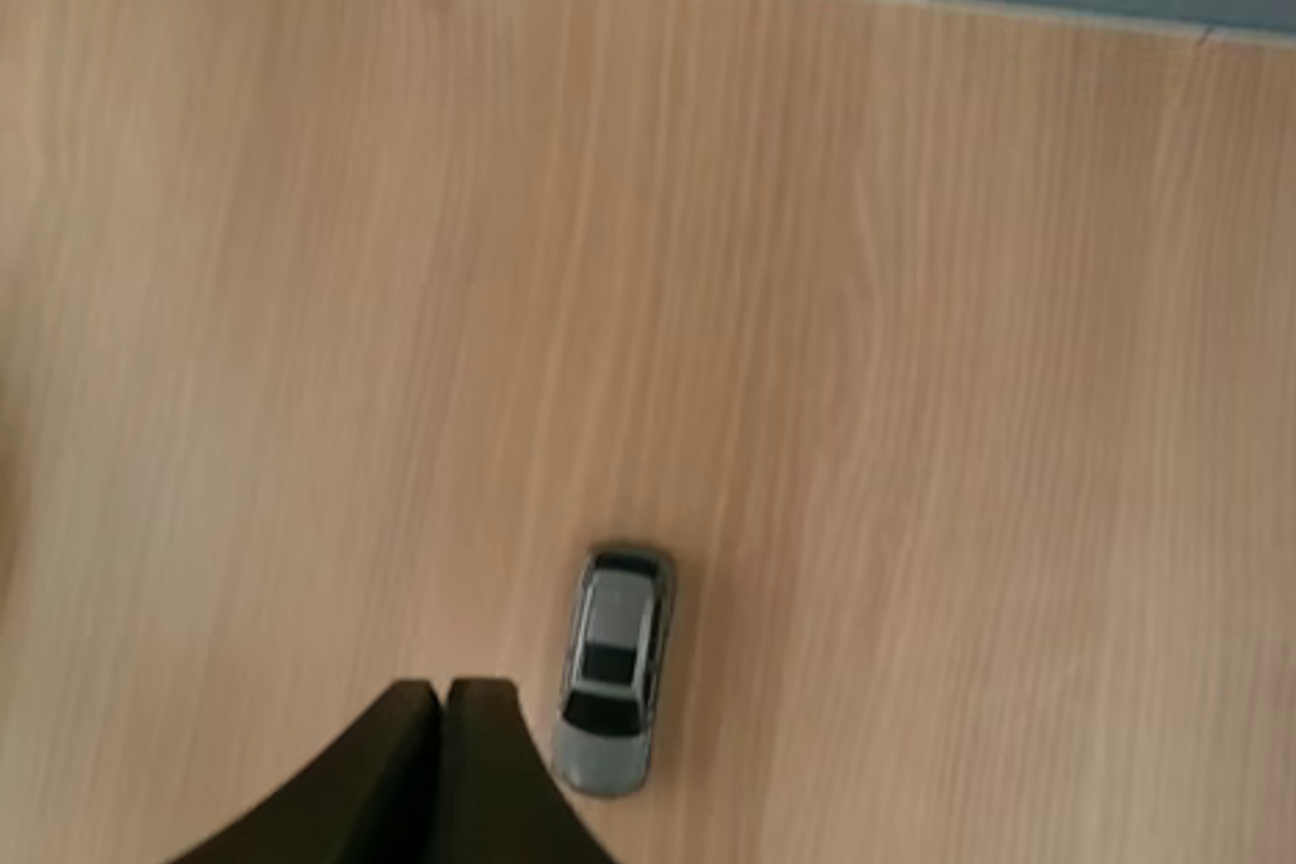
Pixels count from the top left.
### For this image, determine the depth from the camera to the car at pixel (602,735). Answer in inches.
about 11.1 in

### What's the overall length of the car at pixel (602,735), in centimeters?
about 6.6 cm

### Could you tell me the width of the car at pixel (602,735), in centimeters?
about 2.5 cm

